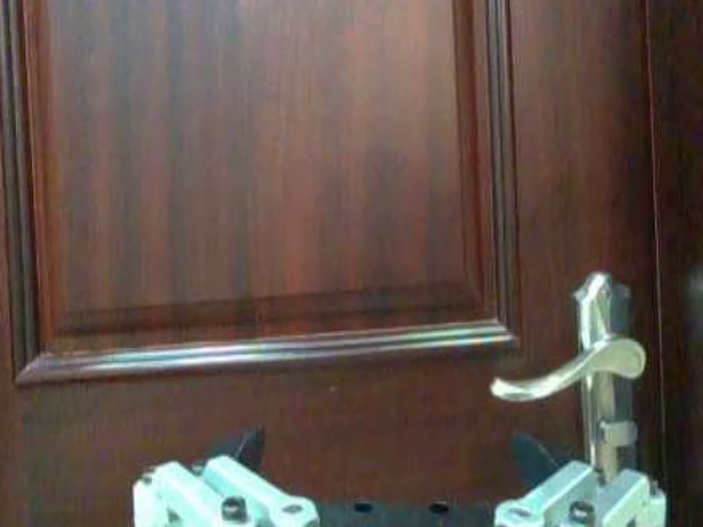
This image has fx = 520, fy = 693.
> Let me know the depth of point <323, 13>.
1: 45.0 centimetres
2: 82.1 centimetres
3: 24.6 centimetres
1
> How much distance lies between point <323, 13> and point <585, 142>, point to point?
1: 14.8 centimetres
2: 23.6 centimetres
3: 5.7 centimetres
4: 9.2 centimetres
2
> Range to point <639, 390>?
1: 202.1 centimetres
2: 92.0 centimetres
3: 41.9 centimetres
3
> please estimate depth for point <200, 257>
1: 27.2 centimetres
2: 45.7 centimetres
2
